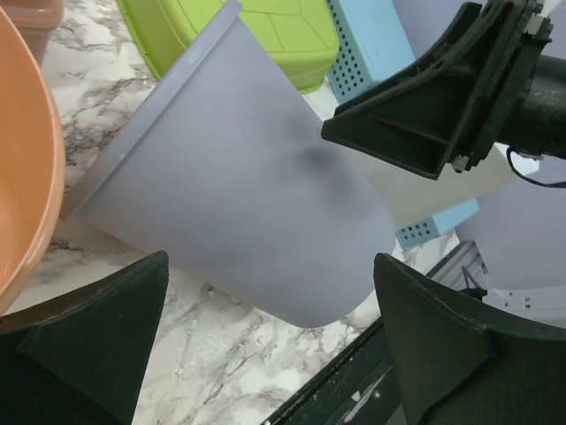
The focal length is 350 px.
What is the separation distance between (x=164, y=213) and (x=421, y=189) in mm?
332

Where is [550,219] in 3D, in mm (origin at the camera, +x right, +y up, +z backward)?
(556, -5, -720)

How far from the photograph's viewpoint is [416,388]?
0.100 m

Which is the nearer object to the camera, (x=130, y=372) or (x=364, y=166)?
(x=130, y=372)

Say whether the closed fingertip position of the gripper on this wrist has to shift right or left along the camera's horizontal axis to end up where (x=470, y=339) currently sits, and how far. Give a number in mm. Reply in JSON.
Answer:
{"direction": "right", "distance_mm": 45}

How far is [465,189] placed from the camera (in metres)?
0.431

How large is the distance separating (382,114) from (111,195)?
18.9cm

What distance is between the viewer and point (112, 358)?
0.329 feet

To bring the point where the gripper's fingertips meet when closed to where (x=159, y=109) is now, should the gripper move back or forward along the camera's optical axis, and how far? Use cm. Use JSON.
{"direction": "forward", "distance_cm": 6.4}

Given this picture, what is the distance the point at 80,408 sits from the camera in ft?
0.278

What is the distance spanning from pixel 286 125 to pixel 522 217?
0.709 meters

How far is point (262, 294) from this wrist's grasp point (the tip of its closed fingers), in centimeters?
19.2

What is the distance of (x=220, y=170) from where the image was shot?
0.827 feet

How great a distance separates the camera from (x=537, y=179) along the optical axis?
2.324 ft

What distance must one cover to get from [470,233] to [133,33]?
81.8 centimetres

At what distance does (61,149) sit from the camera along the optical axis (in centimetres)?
16.2

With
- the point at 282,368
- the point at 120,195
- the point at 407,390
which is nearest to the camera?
the point at 407,390

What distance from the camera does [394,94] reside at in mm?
212

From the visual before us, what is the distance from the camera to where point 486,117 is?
0.205m

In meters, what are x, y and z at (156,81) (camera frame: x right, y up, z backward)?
(-0.175, 0.184, -0.468)

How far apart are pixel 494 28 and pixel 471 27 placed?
0.012 meters

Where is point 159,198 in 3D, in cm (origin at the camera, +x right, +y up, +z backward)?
(-9.0, 1.3, -24.7)

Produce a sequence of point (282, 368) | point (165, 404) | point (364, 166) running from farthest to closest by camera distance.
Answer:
1. point (282, 368)
2. point (364, 166)
3. point (165, 404)

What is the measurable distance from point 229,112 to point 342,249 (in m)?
0.164

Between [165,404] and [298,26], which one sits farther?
[298,26]

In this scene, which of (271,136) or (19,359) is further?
(271,136)

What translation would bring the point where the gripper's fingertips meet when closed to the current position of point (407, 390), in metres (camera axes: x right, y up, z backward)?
(0.045, -0.036, 0.040)
